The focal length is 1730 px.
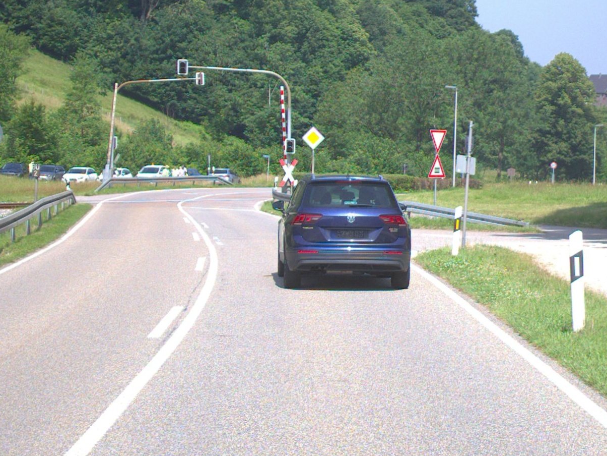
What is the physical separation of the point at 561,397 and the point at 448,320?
22.5 feet

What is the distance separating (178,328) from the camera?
18631 millimetres

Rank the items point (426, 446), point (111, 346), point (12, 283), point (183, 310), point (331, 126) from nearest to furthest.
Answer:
point (426, 446)
point (111, 346)
point (183, 310)
point (12, 283)
point (331, 126)

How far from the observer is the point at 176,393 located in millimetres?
12911

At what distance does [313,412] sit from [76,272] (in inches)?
682

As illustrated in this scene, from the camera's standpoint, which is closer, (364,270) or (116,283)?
(364,270)

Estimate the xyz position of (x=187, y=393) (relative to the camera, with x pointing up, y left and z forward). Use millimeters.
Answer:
(-1219, 857, 12859)

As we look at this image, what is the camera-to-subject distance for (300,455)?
32.7ft

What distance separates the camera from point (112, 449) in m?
10.2

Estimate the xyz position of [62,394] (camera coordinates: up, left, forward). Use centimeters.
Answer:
(-122, 178, 1285)

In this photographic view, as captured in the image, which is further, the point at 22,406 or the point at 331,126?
the point at 331,126

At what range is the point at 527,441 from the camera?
35.0ft

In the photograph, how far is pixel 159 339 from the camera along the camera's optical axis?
17.3 m

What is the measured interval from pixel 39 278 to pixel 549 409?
53.2ft

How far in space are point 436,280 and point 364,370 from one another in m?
12.7

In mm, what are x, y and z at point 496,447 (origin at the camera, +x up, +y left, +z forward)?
(-1304, -1160, 10318)

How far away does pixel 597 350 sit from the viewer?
50.7 ft

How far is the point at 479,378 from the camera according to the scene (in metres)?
14.2

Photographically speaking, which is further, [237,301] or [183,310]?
[237,301]

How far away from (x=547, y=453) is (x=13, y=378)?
17.7 ft

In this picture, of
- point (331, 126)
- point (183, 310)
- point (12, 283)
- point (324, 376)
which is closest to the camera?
point (324, 376)

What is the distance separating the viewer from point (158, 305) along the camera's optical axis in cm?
2179

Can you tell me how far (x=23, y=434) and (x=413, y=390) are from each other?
341 centimetres
